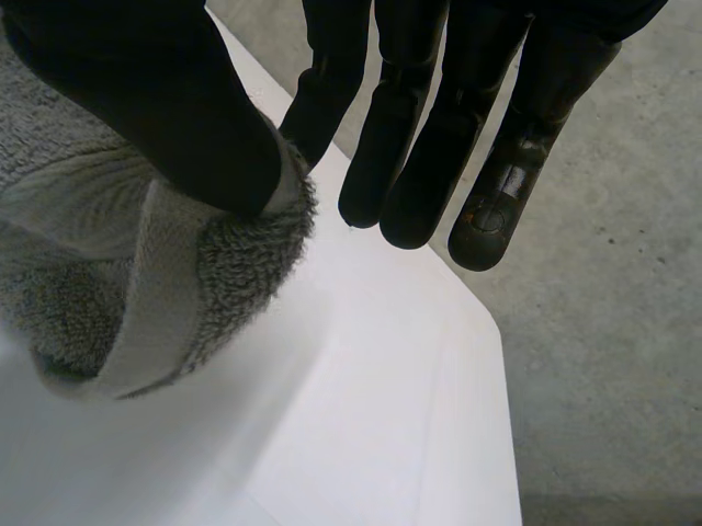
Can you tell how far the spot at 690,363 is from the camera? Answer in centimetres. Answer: That's 66.1cm.
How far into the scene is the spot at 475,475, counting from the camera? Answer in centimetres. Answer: 36.6cm.
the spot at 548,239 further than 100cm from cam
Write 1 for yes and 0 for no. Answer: 0
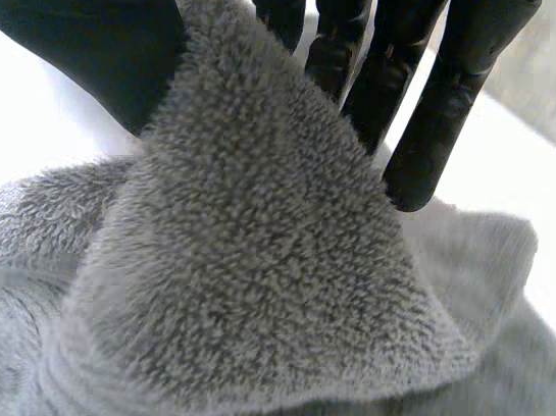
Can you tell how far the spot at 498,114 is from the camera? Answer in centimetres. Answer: That's 54.0cm.
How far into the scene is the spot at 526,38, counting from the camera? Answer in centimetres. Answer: 52.9cm.
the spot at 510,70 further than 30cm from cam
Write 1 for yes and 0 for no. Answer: 1
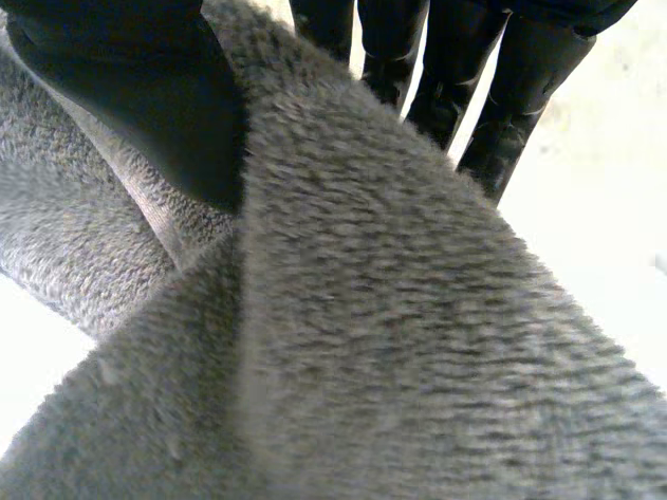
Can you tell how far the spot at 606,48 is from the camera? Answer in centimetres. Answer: That's 59.5cm.
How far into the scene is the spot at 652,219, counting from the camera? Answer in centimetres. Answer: 65.6cm.
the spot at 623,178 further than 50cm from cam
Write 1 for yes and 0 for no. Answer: 1
